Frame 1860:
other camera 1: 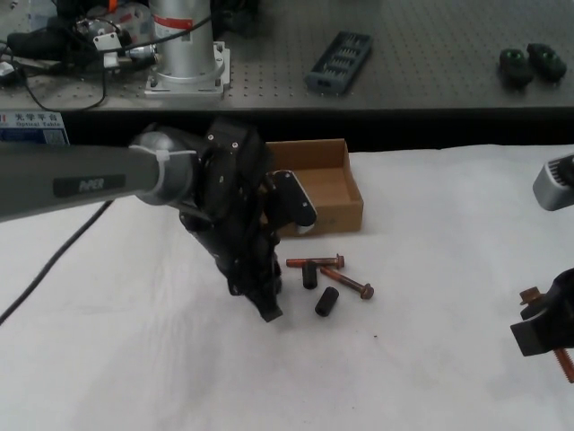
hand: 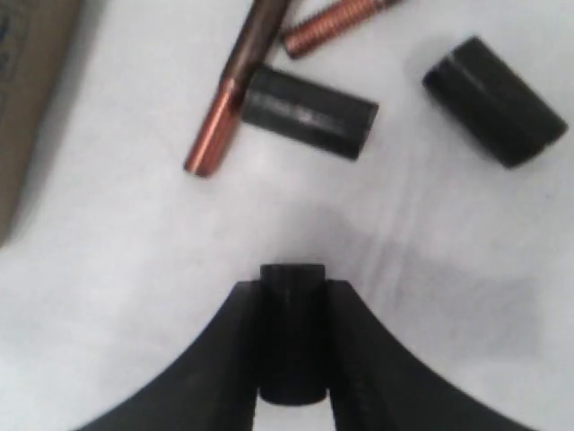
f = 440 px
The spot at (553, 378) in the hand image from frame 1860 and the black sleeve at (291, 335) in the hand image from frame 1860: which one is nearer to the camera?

The black sleeve at (291, 335) in the hand image from frame 1860

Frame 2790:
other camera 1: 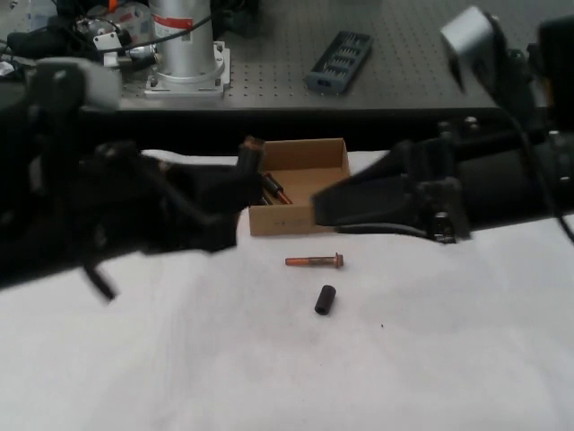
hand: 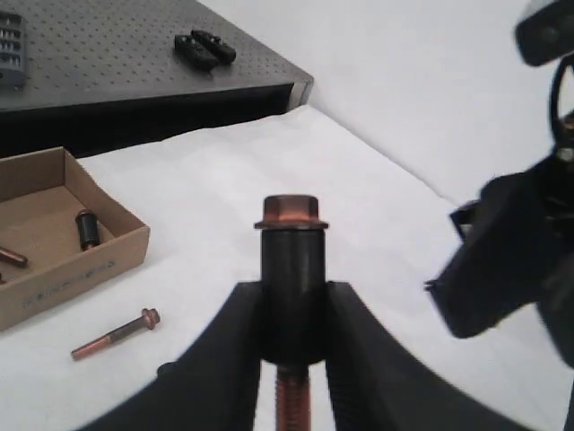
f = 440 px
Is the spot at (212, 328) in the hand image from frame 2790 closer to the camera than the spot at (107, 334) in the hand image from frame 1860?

Yes

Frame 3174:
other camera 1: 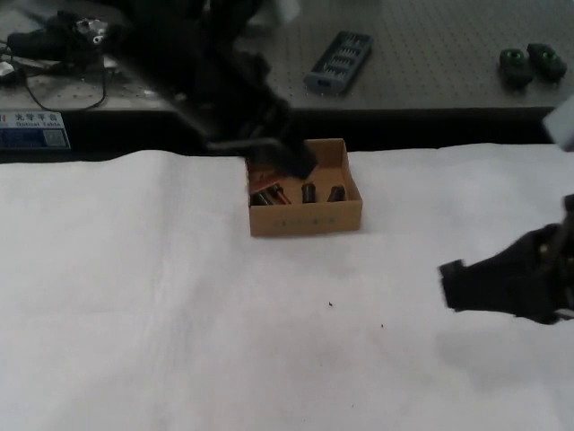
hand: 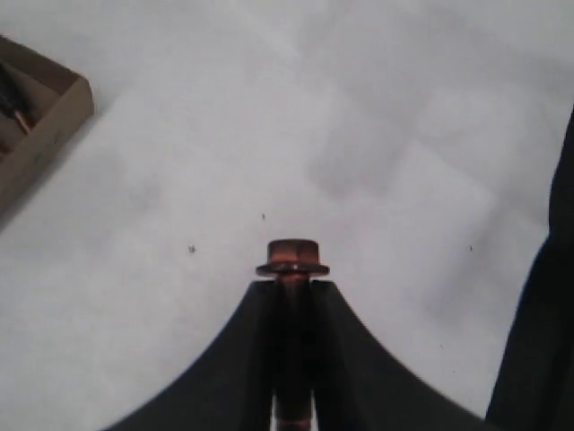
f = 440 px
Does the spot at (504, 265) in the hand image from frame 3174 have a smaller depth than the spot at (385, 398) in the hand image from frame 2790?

No

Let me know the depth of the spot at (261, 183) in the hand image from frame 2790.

65.9 centimetres

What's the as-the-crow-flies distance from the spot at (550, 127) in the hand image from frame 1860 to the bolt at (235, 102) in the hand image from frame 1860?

8.3 centimetres

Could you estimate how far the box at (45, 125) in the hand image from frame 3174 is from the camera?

30.1 centimetres

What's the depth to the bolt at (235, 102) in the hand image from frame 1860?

12.8 centimetres

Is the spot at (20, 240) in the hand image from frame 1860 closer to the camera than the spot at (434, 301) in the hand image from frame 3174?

Yes

